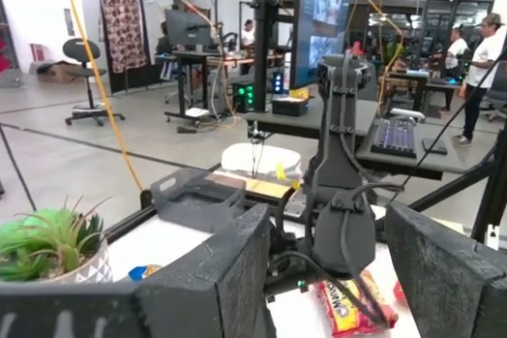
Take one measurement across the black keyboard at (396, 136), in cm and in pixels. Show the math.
True size ≈ 14.2 cm
Edge pixels: (376, 134), (414, 139)
Size in pixels = √((414 - 376)² + (139 - 134)²) = 38 px
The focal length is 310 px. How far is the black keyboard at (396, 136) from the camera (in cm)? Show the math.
Depth = focal length × true size / size in pixels = 310 × 14.2 / 38 = 115.8 cm
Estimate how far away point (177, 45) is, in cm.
408.1
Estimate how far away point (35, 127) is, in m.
3.78
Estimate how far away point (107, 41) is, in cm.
531.4
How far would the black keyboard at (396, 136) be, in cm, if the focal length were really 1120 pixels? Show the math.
Depth = focal length × true size / size in pixels = 1120 × 14.2 / 38 = 418.5 cm
